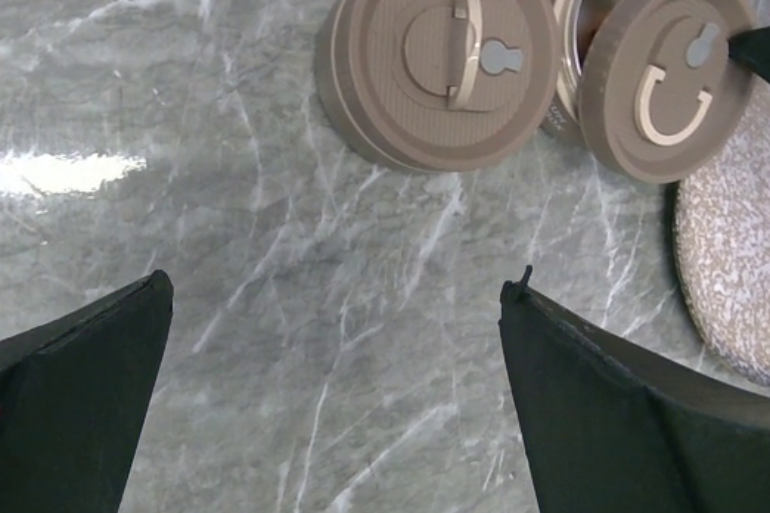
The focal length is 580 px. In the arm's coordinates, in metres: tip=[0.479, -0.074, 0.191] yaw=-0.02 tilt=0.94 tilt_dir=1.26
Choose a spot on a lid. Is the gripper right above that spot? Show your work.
Lid: at (435, 58)
Where the gripper would land: (227, 255)
Error right in the image ≈ 0.087 m
Error up in the image ≈ 0.098 m
Image right, in the arm's axes = (cos(yaw), sin(yaw)) = (cos(-0.02), sin(-0.02)) = (1.000, -0.020)
Image up, in the arm's axes = (-sin(yaw), cos(yaw)) = (0.020, 1.000)
Move = error right * image right + error up * image up = 0.087 * (1.000, -0.020) + 0.098 * (0.020, 1.000) = (0.089, 0.096) m
Goal = tip + move = (0.479, -0.074) + (0.089, 0.096) = (0.568, 0.022) m
Distance to move = sqrt(0.089^2 + 0.096^2) = 0.131 m
Lined up (within 0.02 m)? 0.131 >= 0.02, so no
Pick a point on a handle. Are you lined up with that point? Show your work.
Handle: at (468, 9)
Where the gripper would land: (227, 255)
Error right in the image ≈ 0.098 m
Error up in the image ≈ 0.119 m
Image right, in the arm's axes = (cos(yaw), sin(yaw)) = (cos(-0.02), sin(-0.02)) = (1.000, -0.020)
Image up, in the arm's axes = (-sin(yaw), cos(yaw)) = (0.020, 1.000)
Move = error right * image right + error up * image up = 0.098 * (1.000, -0.020) + 0.119 * (0.020, 1.000) = (0.100, 0.117) m
Goal = tip + move = (0.479, -0.074) + (0.100, 0.117) = (0.579, 0.043) m
Distance to move = sqrt(0.100^2 + 0.117^2) = 0.154 m
Lined up (within 0.02 m)? 0.154 >= 0.02, so no
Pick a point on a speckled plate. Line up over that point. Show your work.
Speckled plate: at (753, 211)
Where the gripper would land: (227, 255)
Error right in the image ≈ 0.399 m
Error up in the image ≈ 0.032 m
Image right, in the arm's axes = (cos(yaw), sin(yaw)) = (cos(-0.02), sin(-0.02)) = (1.000, -0.020)
Image up, in the arm's axes = (-sin(yaw), cos(yaw)) = (0.020, 1.000)
Move = error right * image right + error up * image up = 0.399 * (1.000, -0.020) + 0.032 * (0.020, 1.000) = (0.400, 0.024) m
Goal = tip + move = (0.479, -0.074) + (0.400, 0.024) = (0.879, -0.050) m
Distance to move = sqrt(0.400^2 + 0.024^2) = 0.401 m
Lined up already (within 0.02 m)? 0.401 >= 0.02, so no
